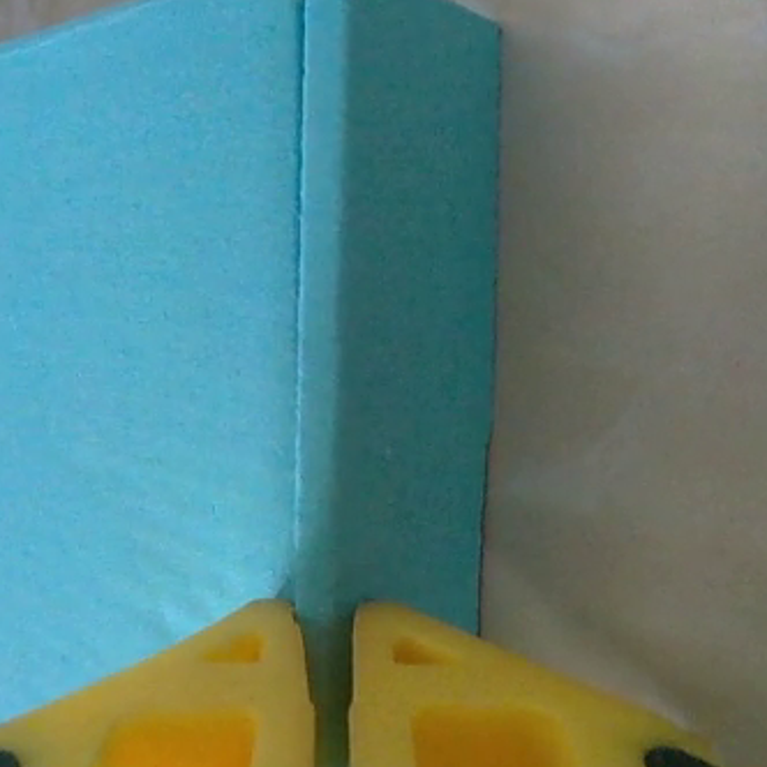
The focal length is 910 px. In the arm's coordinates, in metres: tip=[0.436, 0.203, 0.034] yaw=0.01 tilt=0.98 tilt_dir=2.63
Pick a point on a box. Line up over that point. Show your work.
Box: pixel (93, 350)
Where the gripper would land: (464, 614)
Error right in the picture ≈ -0.036 m
Error up in the picture ≈ 0.030 m
Picture right, in the arm's axes = (cos(yaw), sin(yaw)) = (cos(0.01), sin(0.01)) = (1.000, 0.010)
Picture up, in the arm's axes = (-sin(yaw), cos(yaw)) = (-0.010, 1.000)
Move = error right * picture right + error up * picture up = -0.036 * (1.000, 0.010) + 0.030 * (-0.010, 1.000) = (-0.036, 0.030) m
Goal = tip + move = (0.436, 0.203) + (-0.036, 0.030) = (0.400, 0.233) m
Distance to move = sqrt((-0.036)^2 + 0.030^2) = 0.047 m
Lined up already (within 0.02 m)? 0.047 >= 0.02, so no
